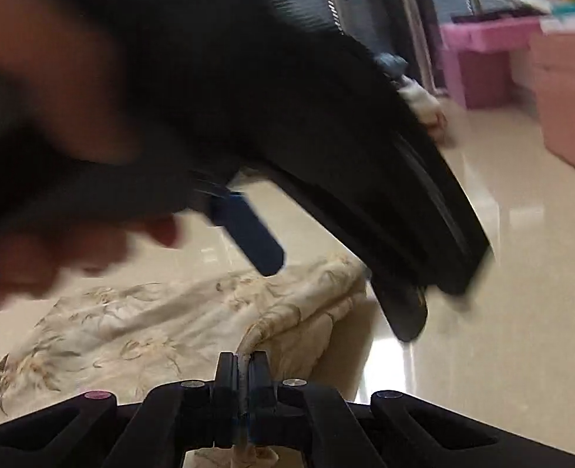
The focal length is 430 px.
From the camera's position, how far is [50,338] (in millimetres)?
268

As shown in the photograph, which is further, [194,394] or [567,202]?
[567,202]

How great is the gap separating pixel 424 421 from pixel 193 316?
0.21 meters

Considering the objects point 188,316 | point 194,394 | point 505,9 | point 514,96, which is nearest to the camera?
point 194,394

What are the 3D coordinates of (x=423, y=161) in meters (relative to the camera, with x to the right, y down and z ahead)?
(0.033, -0.018, 0.102)

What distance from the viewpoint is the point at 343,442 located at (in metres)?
0.07

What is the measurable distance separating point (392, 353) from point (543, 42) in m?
0.36

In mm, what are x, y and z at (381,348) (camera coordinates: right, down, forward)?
(52, 61, 229)

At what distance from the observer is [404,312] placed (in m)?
0.14

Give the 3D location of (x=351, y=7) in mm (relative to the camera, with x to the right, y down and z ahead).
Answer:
(138, -459, 798)

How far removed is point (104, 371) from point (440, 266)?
0.606ft

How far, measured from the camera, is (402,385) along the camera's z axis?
0.658 feet

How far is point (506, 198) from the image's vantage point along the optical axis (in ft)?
1.15

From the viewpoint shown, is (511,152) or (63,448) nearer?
(63,448)

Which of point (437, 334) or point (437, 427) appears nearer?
point (437, 427)

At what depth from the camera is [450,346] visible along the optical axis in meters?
0.22

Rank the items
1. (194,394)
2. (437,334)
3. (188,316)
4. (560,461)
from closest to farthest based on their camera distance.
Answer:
(560,461) < (194,394) < (437,334) < (188,316)

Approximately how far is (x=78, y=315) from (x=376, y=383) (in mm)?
214

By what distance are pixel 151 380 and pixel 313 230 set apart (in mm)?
222

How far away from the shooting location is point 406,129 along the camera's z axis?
0.10 meters

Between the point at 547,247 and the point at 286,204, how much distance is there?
275 millimetres

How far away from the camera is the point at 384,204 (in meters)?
0.11

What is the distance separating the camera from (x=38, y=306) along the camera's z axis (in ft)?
1.29
